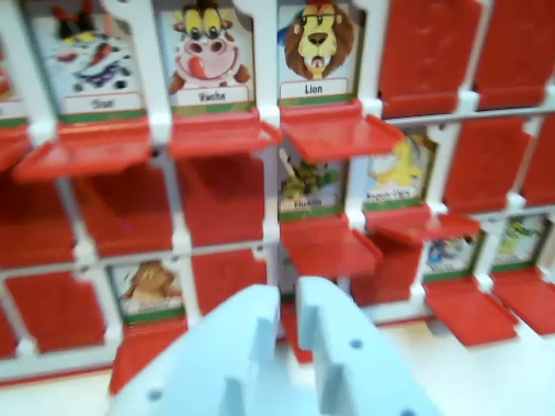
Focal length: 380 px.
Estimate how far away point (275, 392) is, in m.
0.168
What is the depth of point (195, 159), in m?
0.116
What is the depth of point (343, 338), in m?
0.082
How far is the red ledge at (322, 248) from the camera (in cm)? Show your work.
Actual size ≈ 2.7 cm
Opposite edges: (289, 253), (372, 242)
Size in pixels = √((372 − 289)² + (253 − 242)²) = 84 px
Depth = focal length × actual size ÷ size in pixels = 380 × 2.7 ÷ 84 = 12.2 cm
